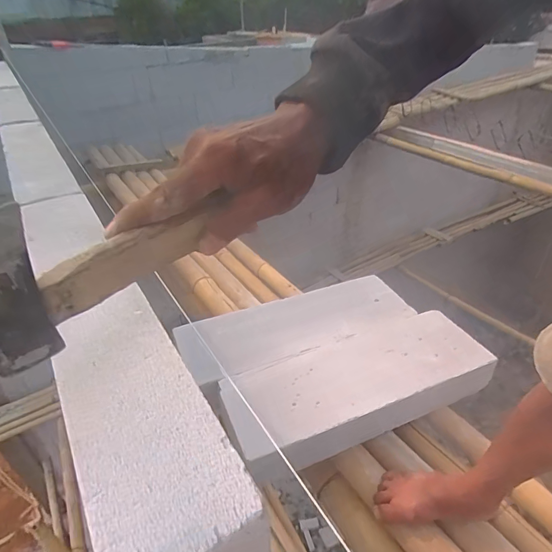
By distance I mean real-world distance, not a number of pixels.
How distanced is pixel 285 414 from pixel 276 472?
104 mm

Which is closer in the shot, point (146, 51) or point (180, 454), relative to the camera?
point (180, 454)

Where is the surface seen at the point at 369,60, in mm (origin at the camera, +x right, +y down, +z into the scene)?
(65, -149, 272)

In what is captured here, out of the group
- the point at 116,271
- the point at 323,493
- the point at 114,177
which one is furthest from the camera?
the point at 114,177

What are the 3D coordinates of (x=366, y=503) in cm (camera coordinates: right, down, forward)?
(17.5, 43.8, 75.6)

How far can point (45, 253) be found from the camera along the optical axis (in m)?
0.495

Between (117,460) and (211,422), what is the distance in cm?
6.7

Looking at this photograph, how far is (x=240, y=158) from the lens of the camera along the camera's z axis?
9.50 inches

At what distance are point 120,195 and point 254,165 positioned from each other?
6.686ft

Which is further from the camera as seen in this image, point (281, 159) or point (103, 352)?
point (103, 352)

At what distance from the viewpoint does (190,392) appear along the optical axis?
31.4 cm

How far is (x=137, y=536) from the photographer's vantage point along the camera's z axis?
0.231m

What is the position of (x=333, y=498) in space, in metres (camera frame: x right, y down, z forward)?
(0.114, 0.442, 0.779)

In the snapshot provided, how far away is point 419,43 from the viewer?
0.940 ft

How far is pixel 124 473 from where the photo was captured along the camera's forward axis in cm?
26.1

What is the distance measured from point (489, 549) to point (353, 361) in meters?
0.387

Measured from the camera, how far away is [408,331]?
938mm

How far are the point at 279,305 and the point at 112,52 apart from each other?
1.889 meters

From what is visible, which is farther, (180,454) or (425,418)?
(425,418)

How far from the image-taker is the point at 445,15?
285 mm

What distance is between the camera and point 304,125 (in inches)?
10.34

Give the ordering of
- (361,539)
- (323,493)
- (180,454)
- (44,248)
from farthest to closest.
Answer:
(323,493)
(361,539)
(44,248)
(180,454)

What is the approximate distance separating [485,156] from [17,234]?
2.695 meters
